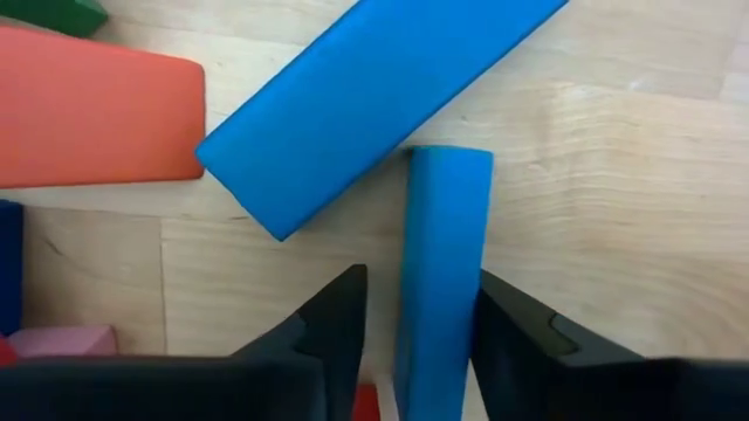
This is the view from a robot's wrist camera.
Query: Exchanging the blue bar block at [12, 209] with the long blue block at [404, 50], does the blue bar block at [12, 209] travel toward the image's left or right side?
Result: Right.
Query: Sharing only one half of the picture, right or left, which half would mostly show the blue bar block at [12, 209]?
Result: Left.
